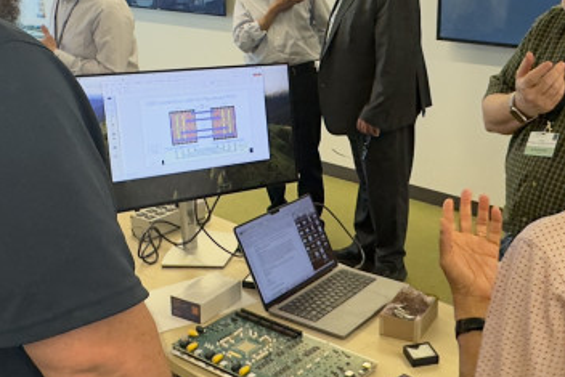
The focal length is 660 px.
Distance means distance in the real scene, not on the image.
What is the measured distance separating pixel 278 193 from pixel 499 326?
3098mm

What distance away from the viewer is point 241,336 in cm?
138

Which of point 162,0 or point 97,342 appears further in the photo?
point 162,0

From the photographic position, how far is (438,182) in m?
3.94

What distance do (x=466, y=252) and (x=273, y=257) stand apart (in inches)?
19.5

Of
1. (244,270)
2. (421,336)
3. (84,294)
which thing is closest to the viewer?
(84,294)

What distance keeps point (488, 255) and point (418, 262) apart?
7.34ft

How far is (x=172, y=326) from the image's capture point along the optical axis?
1456 mm

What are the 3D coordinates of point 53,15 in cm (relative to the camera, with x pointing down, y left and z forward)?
(-82, 109, 314)

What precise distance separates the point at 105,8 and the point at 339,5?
3.49 feet

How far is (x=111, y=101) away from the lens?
4.87 ft

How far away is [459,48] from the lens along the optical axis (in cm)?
364

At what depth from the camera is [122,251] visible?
0.76 meters

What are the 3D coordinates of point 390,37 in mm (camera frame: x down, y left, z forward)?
(-652, -469, 2821)

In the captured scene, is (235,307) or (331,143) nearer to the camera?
(235,307)

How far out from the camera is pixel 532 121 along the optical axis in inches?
65.2

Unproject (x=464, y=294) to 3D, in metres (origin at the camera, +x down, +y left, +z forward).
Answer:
(0.17, -0.30, 1.08)

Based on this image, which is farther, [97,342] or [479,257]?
[479,257]

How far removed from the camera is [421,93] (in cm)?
303

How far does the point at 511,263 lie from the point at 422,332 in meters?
0.67

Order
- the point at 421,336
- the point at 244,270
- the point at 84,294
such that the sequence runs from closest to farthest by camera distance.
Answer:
the point at 84,294 → the point at 421,336 → the point at 244,270

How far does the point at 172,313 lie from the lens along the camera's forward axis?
4.90ft

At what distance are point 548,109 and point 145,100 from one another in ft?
3.14
